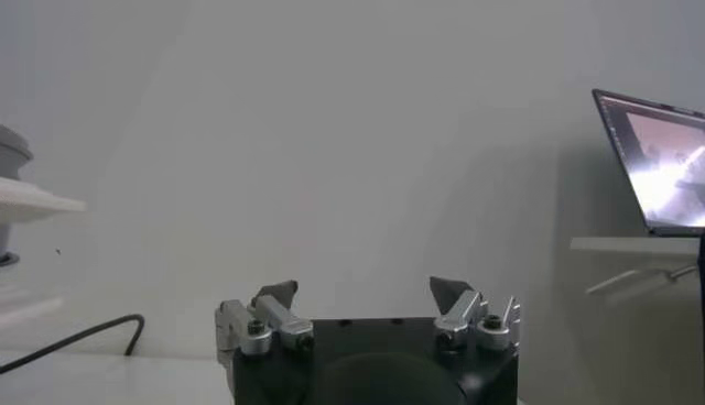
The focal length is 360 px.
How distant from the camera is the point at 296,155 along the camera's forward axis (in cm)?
54.7

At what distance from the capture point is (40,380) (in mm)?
390

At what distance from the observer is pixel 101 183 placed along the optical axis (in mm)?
501

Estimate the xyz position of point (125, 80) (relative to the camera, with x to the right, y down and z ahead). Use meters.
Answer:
(-0.330, -0.184, 0.516)

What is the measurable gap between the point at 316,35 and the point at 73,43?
0.35 metres

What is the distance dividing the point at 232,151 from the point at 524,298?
20.55 inches

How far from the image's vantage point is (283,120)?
1.795ft

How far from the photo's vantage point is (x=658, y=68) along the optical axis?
26.96 inches

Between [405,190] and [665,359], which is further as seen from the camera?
[665,359]

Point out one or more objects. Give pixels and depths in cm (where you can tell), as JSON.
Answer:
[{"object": "dark cable", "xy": [78, 335]}, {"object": "laptop", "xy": [657, 165], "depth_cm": 53.5}]

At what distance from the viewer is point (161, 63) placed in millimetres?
524

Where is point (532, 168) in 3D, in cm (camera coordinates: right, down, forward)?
(30.5, -6.9, 62.0)

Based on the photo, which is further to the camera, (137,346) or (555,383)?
(555,383)

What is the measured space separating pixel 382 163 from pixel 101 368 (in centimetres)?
45.9

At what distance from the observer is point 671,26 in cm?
69.5

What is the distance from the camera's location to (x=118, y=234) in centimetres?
49.7

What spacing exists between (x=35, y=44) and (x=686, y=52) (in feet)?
3.64
